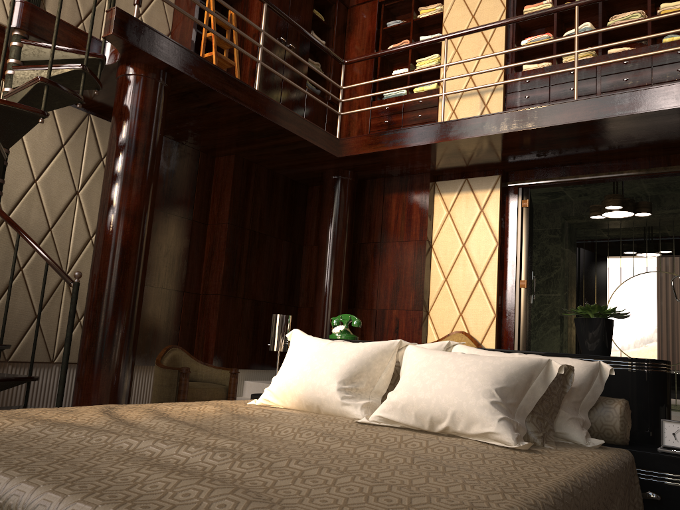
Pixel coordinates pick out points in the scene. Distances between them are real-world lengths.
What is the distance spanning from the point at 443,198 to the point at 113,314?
300 centimetres

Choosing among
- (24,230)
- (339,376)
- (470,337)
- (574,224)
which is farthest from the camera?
(574,224)

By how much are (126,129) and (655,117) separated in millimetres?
3265

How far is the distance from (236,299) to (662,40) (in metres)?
4.08

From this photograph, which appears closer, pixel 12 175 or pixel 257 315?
pixel 12 175

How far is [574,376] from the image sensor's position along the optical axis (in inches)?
74.7

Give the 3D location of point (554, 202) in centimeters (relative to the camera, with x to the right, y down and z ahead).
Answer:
(227, -55, 622)

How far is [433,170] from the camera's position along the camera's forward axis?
16.9 ft

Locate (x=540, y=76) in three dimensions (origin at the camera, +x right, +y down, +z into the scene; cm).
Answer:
(141, -126, 414)

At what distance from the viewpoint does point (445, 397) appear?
67.8 inches

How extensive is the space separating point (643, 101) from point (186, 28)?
343 cm

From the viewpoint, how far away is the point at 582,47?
201 inches

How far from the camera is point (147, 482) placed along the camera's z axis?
943mm

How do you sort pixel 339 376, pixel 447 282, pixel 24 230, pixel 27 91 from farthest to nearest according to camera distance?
1. pixel 447 282
2. pixel 24 230
3. pixel 27 91
4. pixel 339 376

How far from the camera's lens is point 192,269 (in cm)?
497

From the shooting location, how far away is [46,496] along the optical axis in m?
0.86

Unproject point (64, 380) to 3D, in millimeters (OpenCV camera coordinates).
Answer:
(-1516, 688, 3236)

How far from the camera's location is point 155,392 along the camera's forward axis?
3.92m

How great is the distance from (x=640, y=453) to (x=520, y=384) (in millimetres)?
505

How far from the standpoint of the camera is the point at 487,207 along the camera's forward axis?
4.94m

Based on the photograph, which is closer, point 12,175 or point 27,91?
point 27,91

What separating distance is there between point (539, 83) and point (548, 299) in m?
2.28

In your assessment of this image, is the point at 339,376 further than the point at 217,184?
No
